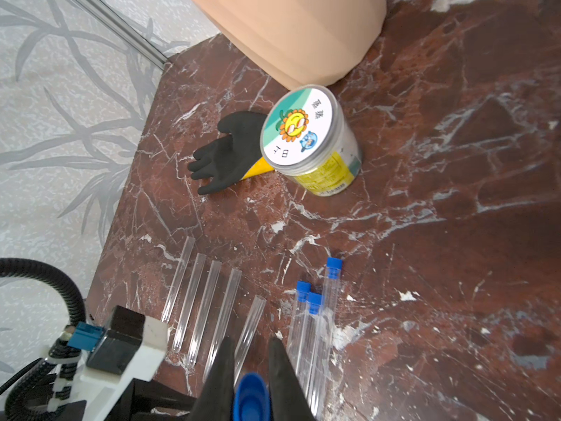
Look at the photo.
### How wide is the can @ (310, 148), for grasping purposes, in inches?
roughly 3.2 in

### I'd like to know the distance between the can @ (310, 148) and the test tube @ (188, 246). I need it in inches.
roughly 11.3 in

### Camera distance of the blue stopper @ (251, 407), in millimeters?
roughly 76 mm

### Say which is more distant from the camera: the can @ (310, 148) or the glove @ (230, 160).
the glove

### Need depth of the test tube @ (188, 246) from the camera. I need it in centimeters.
roughly 42.2 cm

